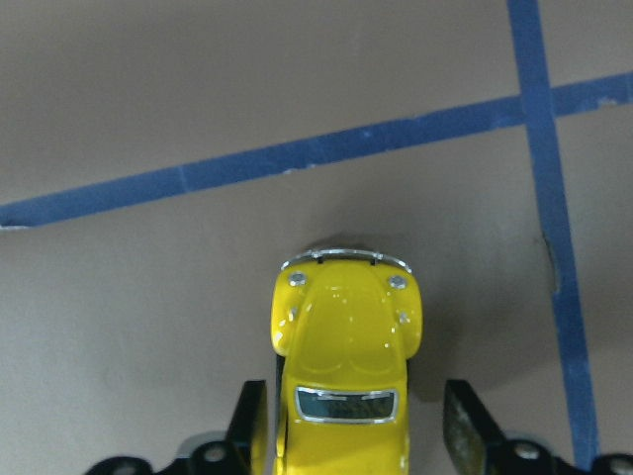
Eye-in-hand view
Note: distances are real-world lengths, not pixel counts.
[INFO] the point at (207, 150) to the point at (555, 253) straight line: 13 cm
[INFO] distance from camera to the point at (127, 328): 17 cm
[INFO] measured depth of the point at (27, 315): 17 cm
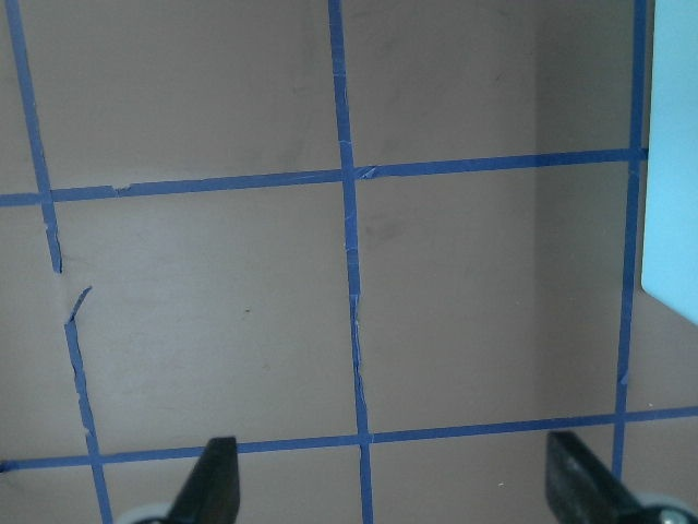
[INFO] the point at (302, 47) to the point at (181, 445) straight line: 36 cm
[INFO] distance from camera to the point at (302, 47): 39 cm
[INFO] measured depth of the point at (259, 37): 39 cm
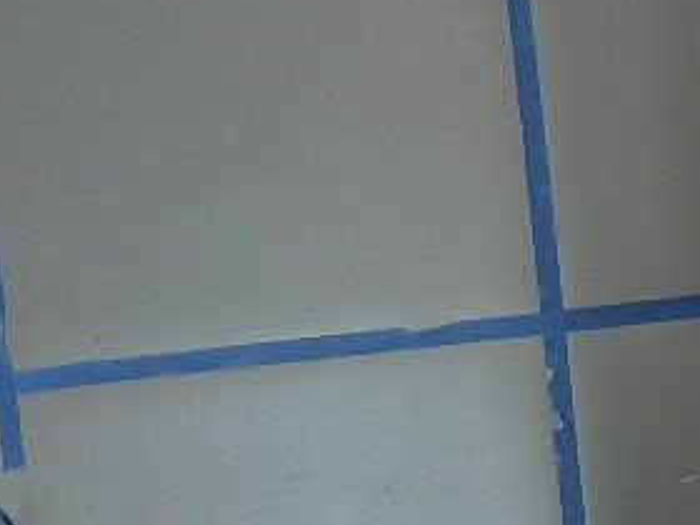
[INFO] the point at (368, 28) to the point at (43, 176) straight line: 16 cm
[INFO] distance from camera to the point at (31, 446): 53 cm
[INFO] measured depth of the point at (271, 341): 51 cm
